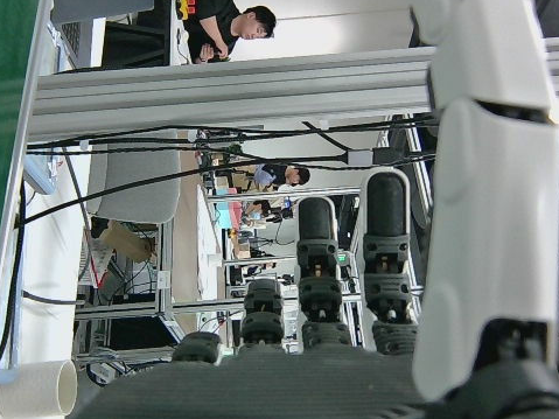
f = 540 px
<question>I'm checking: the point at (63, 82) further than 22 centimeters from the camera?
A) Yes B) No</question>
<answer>A</answer>
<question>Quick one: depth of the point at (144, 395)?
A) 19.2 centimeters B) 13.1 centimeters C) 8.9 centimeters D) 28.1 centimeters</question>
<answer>C</answer>
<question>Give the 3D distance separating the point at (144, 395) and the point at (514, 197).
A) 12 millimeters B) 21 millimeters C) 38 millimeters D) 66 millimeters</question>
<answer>D</answer>
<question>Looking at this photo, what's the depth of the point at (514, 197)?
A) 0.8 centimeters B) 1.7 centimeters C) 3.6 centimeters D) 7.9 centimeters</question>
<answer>D</answer>
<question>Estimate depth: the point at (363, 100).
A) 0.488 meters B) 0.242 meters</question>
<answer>A</answer>
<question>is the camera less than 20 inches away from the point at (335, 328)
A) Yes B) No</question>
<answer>A</answer>
